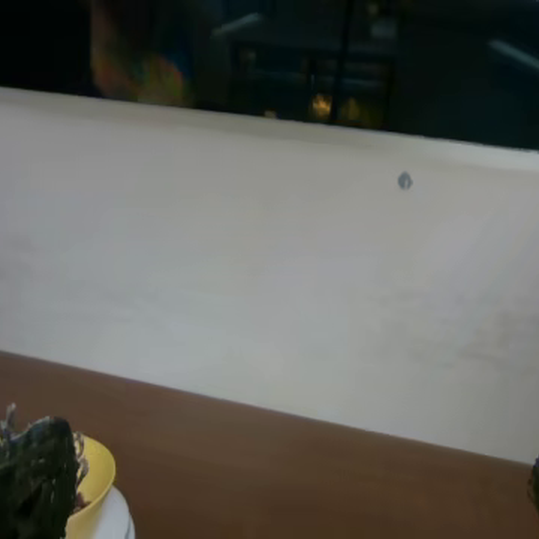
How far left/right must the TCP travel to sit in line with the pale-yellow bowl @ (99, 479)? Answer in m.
Left by 0.166 m
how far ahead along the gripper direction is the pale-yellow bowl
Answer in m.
Approximately 0.197 m
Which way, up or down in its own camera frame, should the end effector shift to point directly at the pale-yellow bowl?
Down
